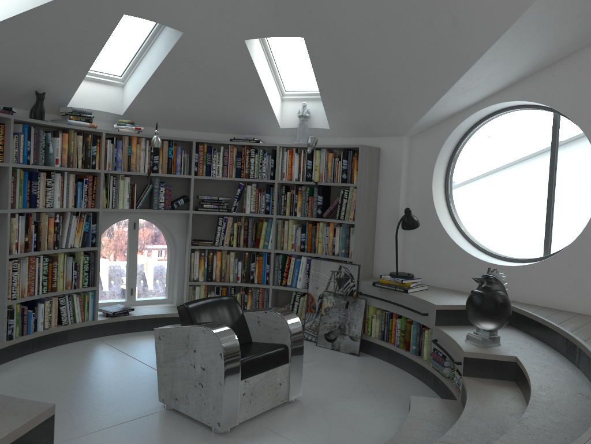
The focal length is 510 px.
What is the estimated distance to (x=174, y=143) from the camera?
5.45m

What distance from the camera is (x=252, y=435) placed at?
128 inches

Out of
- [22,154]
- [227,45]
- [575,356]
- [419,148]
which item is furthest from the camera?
[419,148]

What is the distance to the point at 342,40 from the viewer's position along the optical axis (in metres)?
4.36

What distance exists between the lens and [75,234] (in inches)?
193

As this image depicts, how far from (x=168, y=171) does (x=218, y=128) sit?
2.60ft

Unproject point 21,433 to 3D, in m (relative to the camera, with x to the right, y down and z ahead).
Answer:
(-0.97, 0.80, 1.81)

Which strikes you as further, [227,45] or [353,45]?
[227,45]

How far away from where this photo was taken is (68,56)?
14.2 feet

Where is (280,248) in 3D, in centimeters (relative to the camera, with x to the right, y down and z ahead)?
(-16, 46, 563)

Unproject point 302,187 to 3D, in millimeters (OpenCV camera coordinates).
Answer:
(78, -206, 5539)

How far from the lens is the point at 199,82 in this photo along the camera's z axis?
5154 mm

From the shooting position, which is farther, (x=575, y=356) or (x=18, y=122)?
(x=18, y=122)

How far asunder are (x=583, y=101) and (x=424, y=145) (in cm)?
146

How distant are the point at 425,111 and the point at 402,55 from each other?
2.23 feet

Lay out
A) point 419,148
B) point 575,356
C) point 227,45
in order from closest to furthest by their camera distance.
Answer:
point 575,356, point 227,45, point 419,148

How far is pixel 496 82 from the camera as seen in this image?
441 centimetres

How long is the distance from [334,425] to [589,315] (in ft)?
7.42

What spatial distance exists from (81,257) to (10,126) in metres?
1.41

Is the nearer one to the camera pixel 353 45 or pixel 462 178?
pixel 353 45

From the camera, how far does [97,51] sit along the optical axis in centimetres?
442

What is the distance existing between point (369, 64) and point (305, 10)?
73 cm

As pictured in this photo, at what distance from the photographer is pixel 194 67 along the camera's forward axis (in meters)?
4.97
